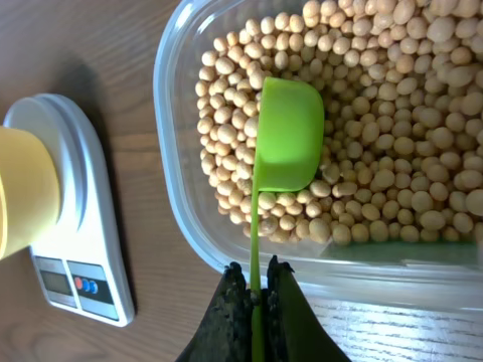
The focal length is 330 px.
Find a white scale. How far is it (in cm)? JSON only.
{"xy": [76, 259], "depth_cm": 30.7}
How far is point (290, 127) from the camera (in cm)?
11.6
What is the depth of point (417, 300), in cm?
9.4
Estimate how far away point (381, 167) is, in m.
0.12
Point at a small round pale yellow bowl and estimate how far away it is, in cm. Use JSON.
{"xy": [1, 171], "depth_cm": 23.0}
